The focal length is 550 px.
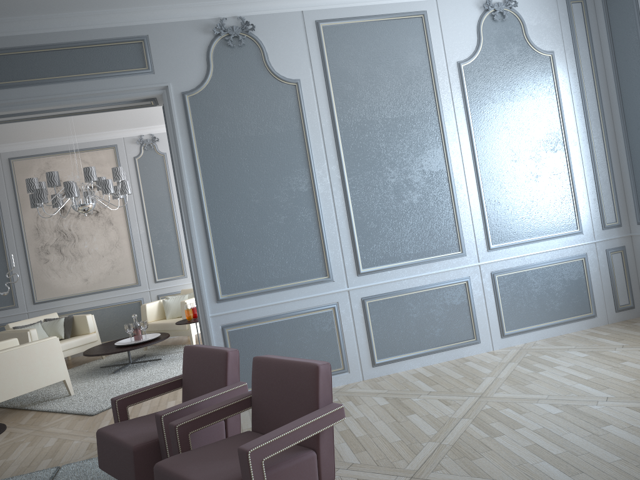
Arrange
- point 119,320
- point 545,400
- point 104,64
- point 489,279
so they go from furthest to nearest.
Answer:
point 119,320, point 489,279, point 104,64, point 545,400

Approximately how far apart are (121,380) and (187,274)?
2.25 metres

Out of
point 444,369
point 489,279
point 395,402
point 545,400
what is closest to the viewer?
point 545,400

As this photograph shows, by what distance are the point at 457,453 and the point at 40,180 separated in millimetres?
6224

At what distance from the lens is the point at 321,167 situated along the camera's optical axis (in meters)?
3.92

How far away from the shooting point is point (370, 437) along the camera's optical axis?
2.92 meters

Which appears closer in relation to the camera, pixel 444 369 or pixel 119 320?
pixel 444 369

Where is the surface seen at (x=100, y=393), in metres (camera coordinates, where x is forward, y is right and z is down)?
(4.82, -1.91, 1.42)

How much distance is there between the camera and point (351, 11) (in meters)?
3.99

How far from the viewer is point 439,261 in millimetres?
4088

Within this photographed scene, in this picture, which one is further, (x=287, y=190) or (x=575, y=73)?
(x=575, y=73)

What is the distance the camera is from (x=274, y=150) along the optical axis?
12.7ft

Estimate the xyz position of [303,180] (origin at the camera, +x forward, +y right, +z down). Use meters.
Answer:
(3.90, -0.12, -0.35)

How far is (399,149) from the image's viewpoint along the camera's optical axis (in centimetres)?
405

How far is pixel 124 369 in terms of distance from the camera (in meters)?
5.64

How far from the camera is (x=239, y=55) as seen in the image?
382 cm

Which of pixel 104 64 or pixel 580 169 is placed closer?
pixel 104 64

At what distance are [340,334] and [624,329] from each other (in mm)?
2140

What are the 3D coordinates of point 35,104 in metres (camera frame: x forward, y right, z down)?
(3.57, -1.83, -0.81)

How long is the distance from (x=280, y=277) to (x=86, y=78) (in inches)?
72.1

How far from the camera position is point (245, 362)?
3.79 m

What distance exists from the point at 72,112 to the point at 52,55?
39 cm

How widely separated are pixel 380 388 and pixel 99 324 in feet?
15.1
